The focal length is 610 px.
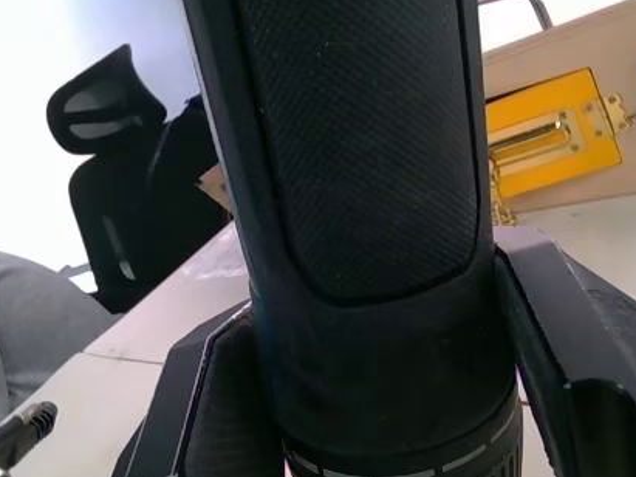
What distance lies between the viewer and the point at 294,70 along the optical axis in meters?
0.061

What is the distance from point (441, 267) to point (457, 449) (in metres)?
0.025

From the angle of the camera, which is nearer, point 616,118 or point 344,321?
point 344,321

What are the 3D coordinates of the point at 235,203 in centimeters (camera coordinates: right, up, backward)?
(-0.9, 0.4, -6.9)

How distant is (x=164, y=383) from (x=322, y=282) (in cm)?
2.4

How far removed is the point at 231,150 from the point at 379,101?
17 millimetres

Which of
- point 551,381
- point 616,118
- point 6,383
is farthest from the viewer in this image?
point 6,383

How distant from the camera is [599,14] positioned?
1.201 feet

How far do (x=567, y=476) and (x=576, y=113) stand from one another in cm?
38.5

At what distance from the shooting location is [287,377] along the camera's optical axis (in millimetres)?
77

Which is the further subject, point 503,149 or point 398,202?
point 503,149

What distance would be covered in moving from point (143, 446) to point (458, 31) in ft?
0.182

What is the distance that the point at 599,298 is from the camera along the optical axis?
0.066m

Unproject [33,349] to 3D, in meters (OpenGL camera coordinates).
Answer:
(-0.429, -0.167, -0.917)

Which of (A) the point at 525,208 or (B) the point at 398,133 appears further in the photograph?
(A) the point at 525,208

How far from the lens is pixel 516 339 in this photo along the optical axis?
7.1 centimetres

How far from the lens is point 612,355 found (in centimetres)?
5.9

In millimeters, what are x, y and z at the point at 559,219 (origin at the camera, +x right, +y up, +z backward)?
(167, 13, -418)

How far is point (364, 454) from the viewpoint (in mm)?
77

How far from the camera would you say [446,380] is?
7.4 centimetres

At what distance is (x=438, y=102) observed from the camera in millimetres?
64

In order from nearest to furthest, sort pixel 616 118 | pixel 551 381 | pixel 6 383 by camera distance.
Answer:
1. pixel 551 381
2. pixel 616 118
3. pixel 6 383

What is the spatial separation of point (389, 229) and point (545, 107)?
0.381m
